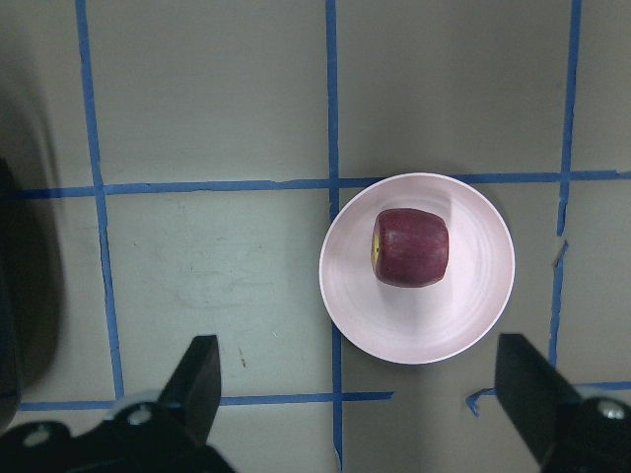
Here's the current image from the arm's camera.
Question: Less than 32 cm between the lens and the spot at <147, 386>? Yes or no?
Answer: no

Question: How far away from the viewer does the apple at <410, 248> sit? Use a full sentence.
Answer: From the viewpoint of this photo, the apple at <410, 248> is 40.5 cm away.

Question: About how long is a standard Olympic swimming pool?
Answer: A standard Olympic swimming pool is 50 metres long.

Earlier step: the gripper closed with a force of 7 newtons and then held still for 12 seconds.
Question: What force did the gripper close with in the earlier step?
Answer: The gripper closed with a force of 7 newtons.

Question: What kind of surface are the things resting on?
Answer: A flat grey surface

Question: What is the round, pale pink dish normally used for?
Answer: It is normally used for serving or holding food.

Question: How far back from the lens is the spot at <415, 186>? Use a full sentence.
Answer: Looking through the camera, the spot at <415, 186> is about 45.9 cm away.

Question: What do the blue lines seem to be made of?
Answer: They seem to be made of strips of adhesive tape.

